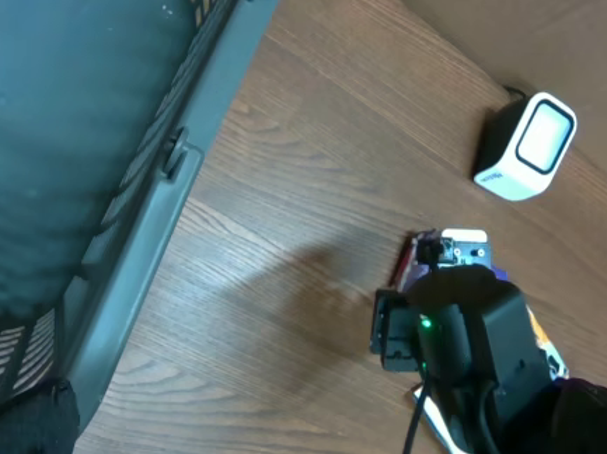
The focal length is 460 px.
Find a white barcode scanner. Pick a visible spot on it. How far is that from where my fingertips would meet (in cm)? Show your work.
Where the fingertips would meet: at (303, 403), depth ~ 9.5 cm
White barcode scanner: at (532, 129), depth ~ 57.4 cm
Forward = object depth - fingertip depth = 57.4 - 9.5 = 47.9 cm
Right of the fingertips ~ 28.5 cm
Down from the fingertips ~ -17.6 cm
Total distance = sqrt(forward**2 + right**2 + down**2) = sqrt(47.9**2 + 28.5**2 + (-17.6)**2) = 58.5 cm
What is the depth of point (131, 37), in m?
0.430
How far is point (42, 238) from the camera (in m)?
0.384
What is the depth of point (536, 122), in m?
0.573
